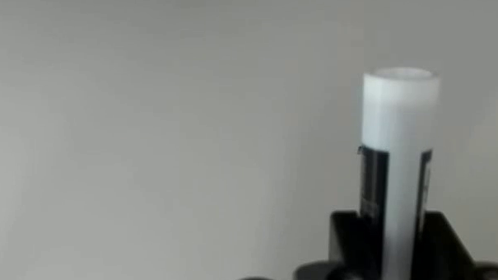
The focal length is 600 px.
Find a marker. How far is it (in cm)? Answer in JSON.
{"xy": [401, 89], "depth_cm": 14.0}
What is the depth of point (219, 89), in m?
0.367
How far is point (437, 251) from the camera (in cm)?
14.3
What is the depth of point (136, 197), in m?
0.291
